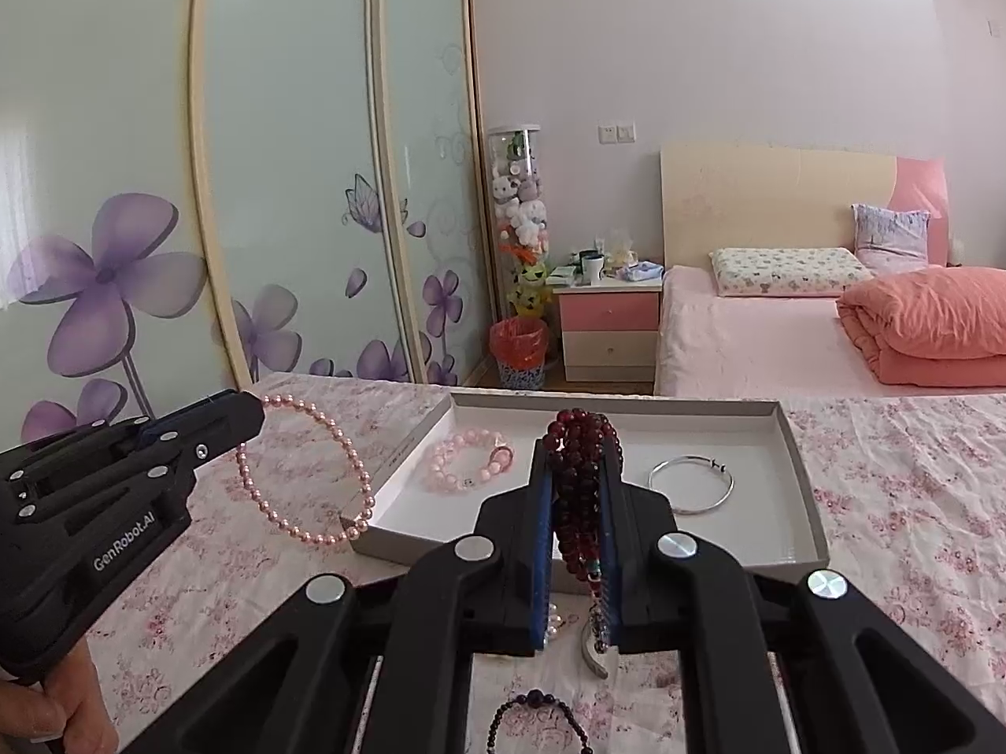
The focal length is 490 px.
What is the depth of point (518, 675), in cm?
21.7
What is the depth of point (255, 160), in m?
0.973
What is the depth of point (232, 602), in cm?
24.4
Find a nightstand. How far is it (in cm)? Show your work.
Location: (608, 322)
Edge pixels: (608, 278), (608, 381)
Size in pixels = 381 − 278 = 103 px
Real size ≈ 46.8 cm
Distance = focal length × real size / size in pixels = 490 × 46.8 / 103 = 222.6 cm
